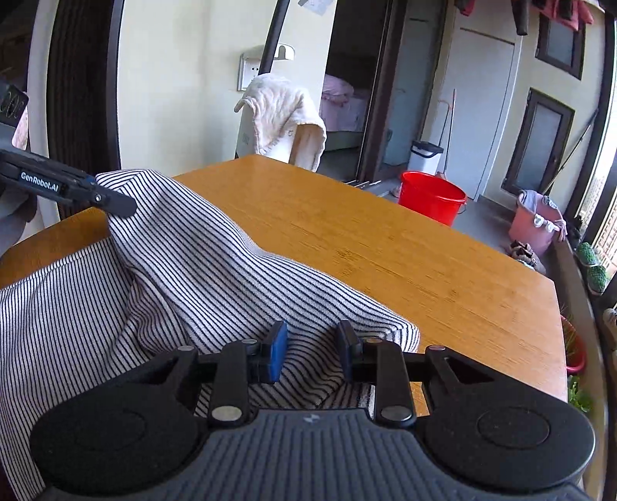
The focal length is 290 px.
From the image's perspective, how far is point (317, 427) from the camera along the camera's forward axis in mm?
54

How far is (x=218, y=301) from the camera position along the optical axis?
160 mm

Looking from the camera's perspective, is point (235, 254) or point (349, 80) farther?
point (349, 80)

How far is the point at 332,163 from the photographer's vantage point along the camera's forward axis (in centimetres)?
213.6

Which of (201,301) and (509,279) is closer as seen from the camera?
(201,301)

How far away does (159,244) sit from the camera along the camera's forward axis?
0.651ft

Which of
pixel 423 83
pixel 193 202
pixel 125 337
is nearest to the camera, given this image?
pixel 125 337

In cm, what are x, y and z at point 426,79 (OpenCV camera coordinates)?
(98.7, -156.6, 197.4)

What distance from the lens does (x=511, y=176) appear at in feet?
6.387

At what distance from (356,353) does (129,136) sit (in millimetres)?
690

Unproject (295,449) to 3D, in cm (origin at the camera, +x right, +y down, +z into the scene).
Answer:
(-0.3, 3.7, 4.7)

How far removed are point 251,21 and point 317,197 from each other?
62.6 cm

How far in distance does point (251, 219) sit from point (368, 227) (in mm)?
146

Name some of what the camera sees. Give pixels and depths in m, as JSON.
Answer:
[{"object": "garment", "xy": [193, 262], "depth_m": 0.182}, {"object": "table", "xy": [424, 251], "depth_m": 0.331}]

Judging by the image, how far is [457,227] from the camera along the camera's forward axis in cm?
170.5

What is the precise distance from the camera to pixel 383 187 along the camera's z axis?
1.935 metres

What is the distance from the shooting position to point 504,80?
1.590 m

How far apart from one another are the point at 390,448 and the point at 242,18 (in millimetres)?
888
